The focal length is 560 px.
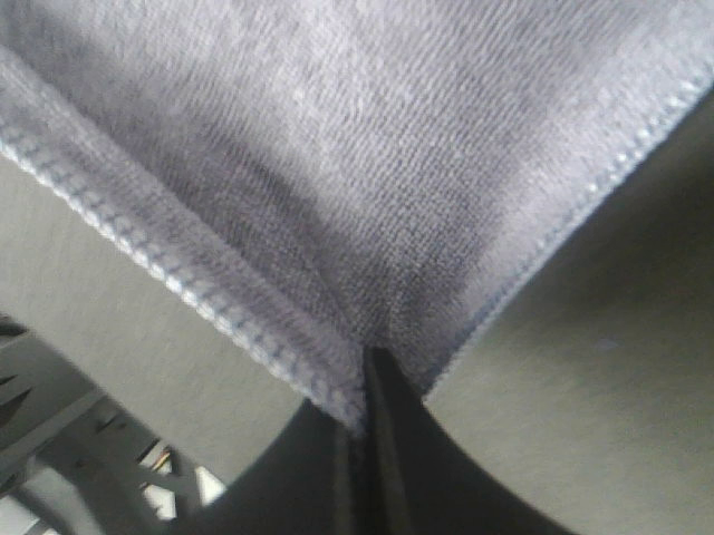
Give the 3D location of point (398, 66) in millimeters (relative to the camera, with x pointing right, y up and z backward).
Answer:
(9, 41, -125)

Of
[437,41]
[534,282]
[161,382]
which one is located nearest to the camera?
[437,41]

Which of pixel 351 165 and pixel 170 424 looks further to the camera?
pixel 170 424

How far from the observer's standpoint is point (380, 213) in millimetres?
139

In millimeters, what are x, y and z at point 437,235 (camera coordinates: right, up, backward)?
(20, 3, -138)

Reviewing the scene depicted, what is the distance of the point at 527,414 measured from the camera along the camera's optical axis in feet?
0.545

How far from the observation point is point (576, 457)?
6.57 inches

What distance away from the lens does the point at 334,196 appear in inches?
5.54

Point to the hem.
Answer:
(167, 280)

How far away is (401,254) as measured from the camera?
5.56 inches

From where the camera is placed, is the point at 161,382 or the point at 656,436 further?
the point at 161,382

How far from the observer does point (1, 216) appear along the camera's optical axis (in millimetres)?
222

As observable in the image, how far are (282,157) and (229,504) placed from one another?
93mm

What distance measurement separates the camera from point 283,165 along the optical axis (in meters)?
0.144

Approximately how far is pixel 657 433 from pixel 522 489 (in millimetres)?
51

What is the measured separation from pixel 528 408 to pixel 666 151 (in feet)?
0.277

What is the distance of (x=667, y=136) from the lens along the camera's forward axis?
114mm

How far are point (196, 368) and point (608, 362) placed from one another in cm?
15.1
